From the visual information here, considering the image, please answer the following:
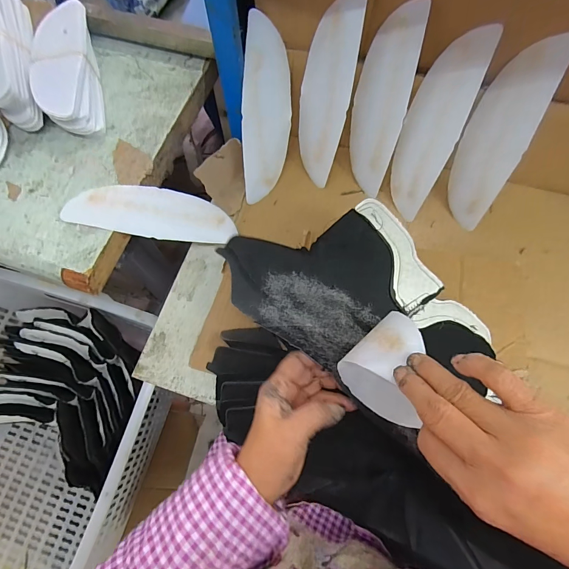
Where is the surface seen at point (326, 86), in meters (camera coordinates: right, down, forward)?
(0.053, -0.251, 0.441)

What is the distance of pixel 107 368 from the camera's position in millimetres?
599

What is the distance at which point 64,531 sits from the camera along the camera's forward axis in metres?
0.645

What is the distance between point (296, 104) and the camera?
0.479m

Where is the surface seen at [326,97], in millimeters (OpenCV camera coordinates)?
(53, -241, 448)

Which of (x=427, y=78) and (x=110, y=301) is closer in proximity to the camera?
(x=427, y=78)

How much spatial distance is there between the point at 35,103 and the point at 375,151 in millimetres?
476

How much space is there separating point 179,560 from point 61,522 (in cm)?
59.8

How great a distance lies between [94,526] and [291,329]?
15.80 inches

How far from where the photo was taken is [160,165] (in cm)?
49.9

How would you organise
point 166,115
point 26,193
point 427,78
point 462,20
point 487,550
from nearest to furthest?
point 487,550, point 462,20, point 427,78, point 26,193, point 166,115

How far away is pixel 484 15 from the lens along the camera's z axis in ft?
1.167

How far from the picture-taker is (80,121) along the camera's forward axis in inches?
18.54

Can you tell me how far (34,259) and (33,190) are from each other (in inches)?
4.25

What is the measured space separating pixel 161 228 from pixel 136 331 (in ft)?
0.790

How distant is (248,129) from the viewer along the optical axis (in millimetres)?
463

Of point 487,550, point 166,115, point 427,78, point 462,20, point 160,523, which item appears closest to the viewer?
point 160,523

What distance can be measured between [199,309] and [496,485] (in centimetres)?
37.1

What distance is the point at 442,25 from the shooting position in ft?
1.238

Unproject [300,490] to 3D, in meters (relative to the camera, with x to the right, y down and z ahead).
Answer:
(0.017, 0.229, 0.370)

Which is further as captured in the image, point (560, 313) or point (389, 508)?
point (560, 313)

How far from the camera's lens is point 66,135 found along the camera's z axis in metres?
0.504

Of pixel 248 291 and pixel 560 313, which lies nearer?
pixel 248 291
